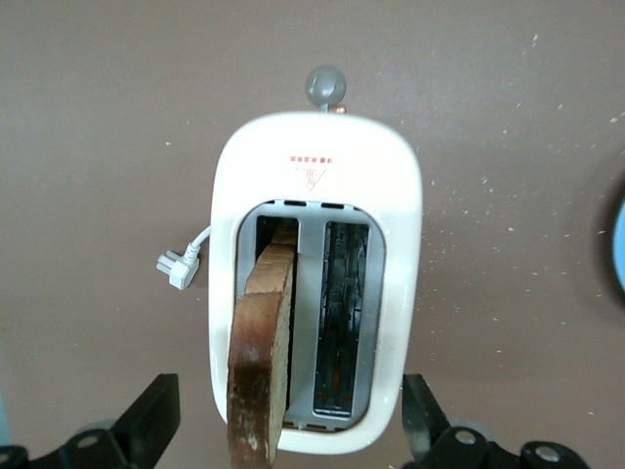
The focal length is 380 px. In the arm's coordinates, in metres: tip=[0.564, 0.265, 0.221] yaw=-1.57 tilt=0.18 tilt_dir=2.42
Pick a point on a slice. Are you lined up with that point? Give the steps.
Slice: pixel (261, 362)
Where the gripper would land: (313, 313)
Offset right in the picture ~ -0.013 m
Offset up in the picture ~ 0.011 m (measured in the arm's xy plane; from this camera angle, the point appears below the landing spot)
Picture right, in the arm's axes = (cos(yaw), sin(yaw)) = (cos(-1.57), sin(-1.57)) = (0.001, -1.000)
Picture up, in the arm's axes = (-sin(yaw), cos(yaw)) = (1.000, 0.001)
Move = offset right * picture right + offset up * picture up = -0.013 * (0.001, -1.000) + 0.011 * (1.000, 0.001) = (0.011, 0.013) m
New position = tip + move = (0.564, 0.265) + (0.011, 0.013) = (0.575, 0.278) m
Length of the move = sqrt(0.011**2 + 0.013**2) = 0.017 m
Lined up (within 0.02 m)? 0.017 < 0.02, so yes
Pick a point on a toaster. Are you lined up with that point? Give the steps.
Toaster: pixel (316, 210)
Where the gripper would land: (313, 313)
Offset right in the picture ~ 0.004 m
Offset up in the picture ~ 0.064 m
Picture right, in the arm's axes = (cos(yaw), sin(yaw)) = (cos(-1.57), sin(-1.57)) = (0.001, -1.000)
Picture up, in the arm's axes = (-sin(yaw), cos(yaw)) = (1.000, 0.001)
Move = offset right * picture right + offset up * picture up = 0.004 * (0.001, -1.000) + 0.064 * (1.000, 0.001) = (0.064, -0.004) m
New position = tip + move = (0.564, 0.265) + (0.064, -0.004) = (0.628, 0.261) m
Length of the move = sqrt(0.064**2 + (-0.004)**2) = 0.064 m
Lined up (within 0.02 m)? 0.064 >= 0.02, so no
